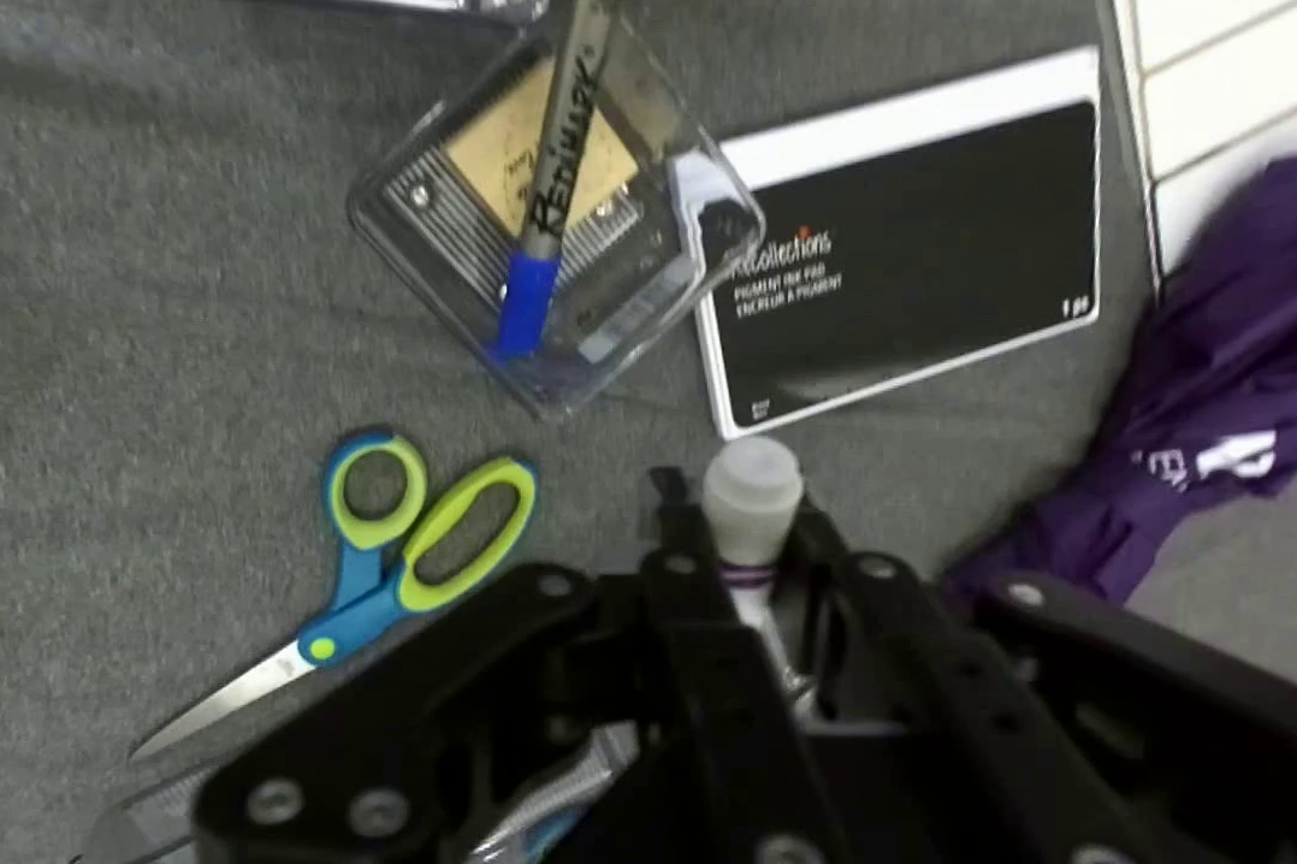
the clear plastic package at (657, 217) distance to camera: 336 mm.
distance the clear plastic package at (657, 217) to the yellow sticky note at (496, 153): 71 mm.
